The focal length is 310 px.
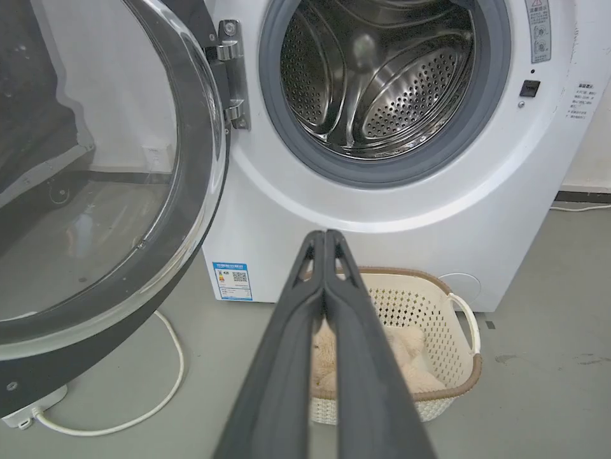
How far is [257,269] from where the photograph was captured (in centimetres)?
63.0

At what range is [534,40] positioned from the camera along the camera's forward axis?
1.178 feet

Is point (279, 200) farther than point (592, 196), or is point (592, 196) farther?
point (592, 196)

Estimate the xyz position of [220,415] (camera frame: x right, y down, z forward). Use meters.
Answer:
(-0.141, 0.312, 0.536)

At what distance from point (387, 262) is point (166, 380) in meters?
0.46

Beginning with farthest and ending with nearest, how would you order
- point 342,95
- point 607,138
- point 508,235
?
point 607,138 → point 342,95 → point 508,235

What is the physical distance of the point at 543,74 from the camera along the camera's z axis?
0.38 m

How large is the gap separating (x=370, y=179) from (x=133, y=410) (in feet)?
1.83

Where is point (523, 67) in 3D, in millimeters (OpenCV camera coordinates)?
(291, -218, 379)

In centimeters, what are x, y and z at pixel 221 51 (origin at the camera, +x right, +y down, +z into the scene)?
(-10.6, -22.4, 39.3)

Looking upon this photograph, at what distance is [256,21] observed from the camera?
394 millimetres

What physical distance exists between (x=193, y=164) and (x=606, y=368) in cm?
83.1

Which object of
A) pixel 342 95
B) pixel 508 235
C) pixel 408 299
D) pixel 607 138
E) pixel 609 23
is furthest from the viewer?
pixel 607 138

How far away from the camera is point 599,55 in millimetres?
341

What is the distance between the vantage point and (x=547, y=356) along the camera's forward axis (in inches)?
23.29

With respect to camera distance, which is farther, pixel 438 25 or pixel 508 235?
pixel 438 25

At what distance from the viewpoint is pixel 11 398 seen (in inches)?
11.41

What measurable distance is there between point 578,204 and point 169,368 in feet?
4.43

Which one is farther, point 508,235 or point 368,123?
point 368,123

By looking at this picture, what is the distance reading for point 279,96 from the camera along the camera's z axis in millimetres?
445

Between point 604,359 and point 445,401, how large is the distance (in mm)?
443

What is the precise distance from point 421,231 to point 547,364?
0.39 metres

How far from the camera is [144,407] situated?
553 mm
